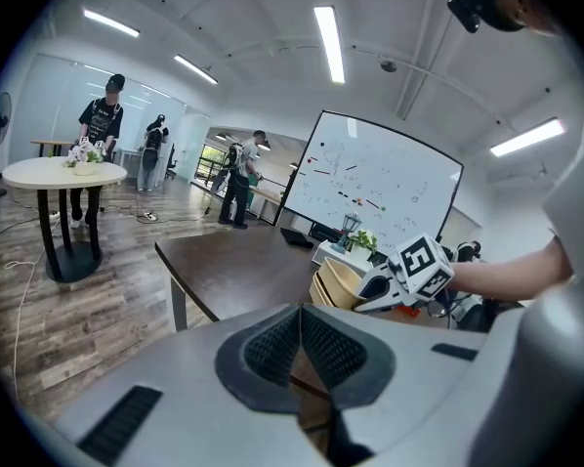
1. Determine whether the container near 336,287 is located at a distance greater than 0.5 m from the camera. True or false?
False.
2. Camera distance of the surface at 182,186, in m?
The depth is 3.83 m.
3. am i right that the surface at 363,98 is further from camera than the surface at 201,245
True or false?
True.
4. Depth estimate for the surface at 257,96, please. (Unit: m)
Its depth is about 3.23 m.
